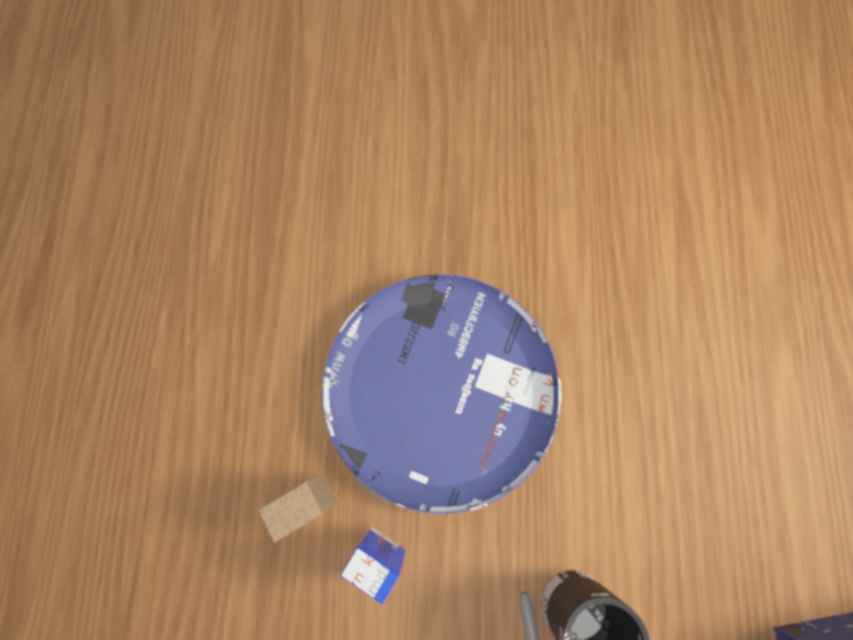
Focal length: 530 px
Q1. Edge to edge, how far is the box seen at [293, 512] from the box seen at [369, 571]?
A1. Approximately 3.0 centimeters

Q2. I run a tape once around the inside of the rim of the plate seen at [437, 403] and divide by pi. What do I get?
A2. Approximately 17.5 centimeters

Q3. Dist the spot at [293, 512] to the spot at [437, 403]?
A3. Approximately 13.0 centimeters

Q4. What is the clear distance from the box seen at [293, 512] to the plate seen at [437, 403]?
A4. Approximately 1.9 centimeters

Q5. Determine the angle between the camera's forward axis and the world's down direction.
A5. Approximately 13 degrees

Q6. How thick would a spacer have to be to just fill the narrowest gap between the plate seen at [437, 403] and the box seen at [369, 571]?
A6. Approximately 2.4 centimeters

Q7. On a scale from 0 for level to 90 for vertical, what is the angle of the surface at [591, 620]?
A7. Approximately 0 degrees

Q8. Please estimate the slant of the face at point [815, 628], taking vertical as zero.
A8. Approximately 0 degrees

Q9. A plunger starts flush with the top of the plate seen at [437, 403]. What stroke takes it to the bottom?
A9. Approximately 1.5 centimeters

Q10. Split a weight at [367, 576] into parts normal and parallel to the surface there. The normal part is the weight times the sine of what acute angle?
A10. Approximately 90 degrees

